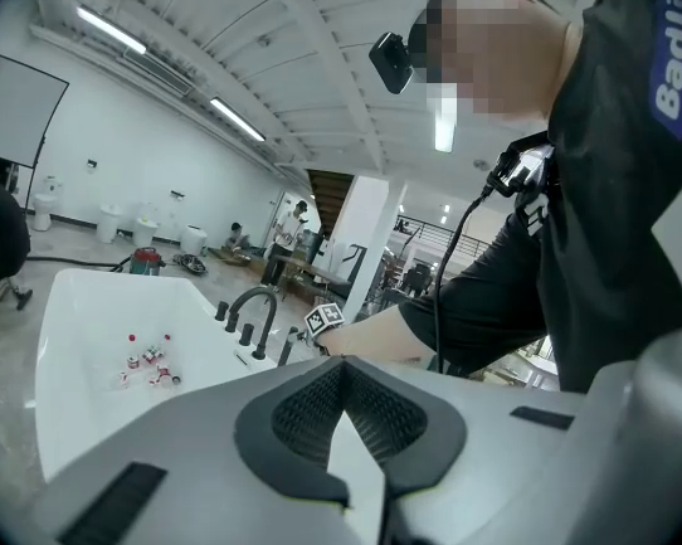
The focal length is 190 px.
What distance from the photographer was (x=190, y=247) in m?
3.275

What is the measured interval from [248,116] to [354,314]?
13.856 ft

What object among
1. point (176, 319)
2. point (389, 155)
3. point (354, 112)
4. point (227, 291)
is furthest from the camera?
point (389, 155)

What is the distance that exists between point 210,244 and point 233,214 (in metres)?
0.973

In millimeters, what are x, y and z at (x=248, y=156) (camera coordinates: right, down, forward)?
(-2304, -2859, 3969)

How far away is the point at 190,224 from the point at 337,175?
3.552m

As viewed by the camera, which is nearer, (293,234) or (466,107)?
(466,107)

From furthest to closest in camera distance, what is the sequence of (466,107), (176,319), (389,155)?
(389,155)
(466,107)
(176,319)

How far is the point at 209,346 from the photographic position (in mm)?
778

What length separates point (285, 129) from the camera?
2.970 metres

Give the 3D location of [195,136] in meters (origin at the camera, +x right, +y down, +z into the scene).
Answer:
(-3.026, -2.786, 2.812)

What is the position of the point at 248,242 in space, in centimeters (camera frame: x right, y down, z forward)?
(-246.3, -79.2, 471.9)

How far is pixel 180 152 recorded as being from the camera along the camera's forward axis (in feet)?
8.935

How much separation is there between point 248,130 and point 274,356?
3.595m

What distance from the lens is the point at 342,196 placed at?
4.367 meters

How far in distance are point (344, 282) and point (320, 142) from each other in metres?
2.731

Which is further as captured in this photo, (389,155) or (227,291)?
(389,155)

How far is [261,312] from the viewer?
2.388m

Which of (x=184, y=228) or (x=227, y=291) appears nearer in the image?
(x=227, y=291)

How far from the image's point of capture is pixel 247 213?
4794mm

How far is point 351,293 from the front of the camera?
10.841 ft

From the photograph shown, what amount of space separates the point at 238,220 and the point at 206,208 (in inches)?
37.92

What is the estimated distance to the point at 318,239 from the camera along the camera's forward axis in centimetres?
455.9
